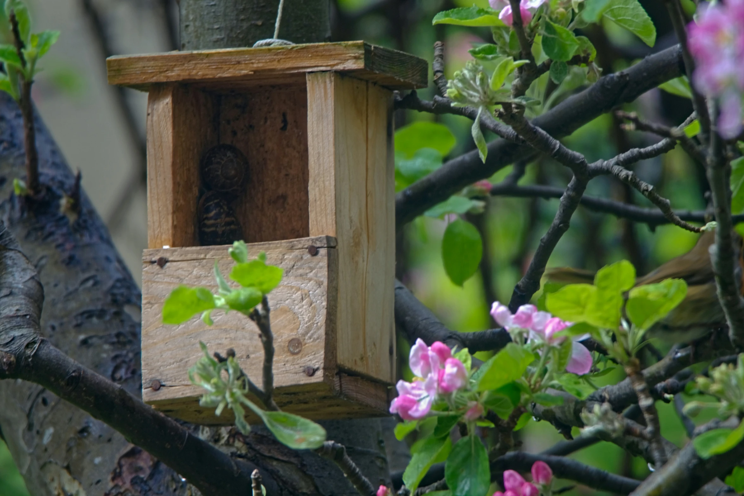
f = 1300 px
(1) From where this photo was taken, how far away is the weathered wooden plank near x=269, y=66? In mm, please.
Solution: Along the camera's viewing axis, the weathered wooden plank near x=269, y=66 is 824 mm out.
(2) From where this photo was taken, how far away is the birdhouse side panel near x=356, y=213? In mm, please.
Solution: Along the camera's viewing axis, the birdhouse side panel near x=356, y=213 is 833 mm out.
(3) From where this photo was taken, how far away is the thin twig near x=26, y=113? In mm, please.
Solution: Along the camera's viewing axis, the thin twig near x=26, y=113 is 964 mm out.
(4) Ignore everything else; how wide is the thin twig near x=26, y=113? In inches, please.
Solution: The true width of the thin twig near x=26, y=113 is 0.3 in.
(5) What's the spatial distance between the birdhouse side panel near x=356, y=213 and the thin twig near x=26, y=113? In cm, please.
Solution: The distance from the birdhouse side panel near x=356, y=213 to the thin twig near x=26, y=113 is 29.0 cm.
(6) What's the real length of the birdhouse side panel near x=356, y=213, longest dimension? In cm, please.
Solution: The physical length of the birdhouse side panel near x=356, y=213 comes to roughly 19.4 cm.
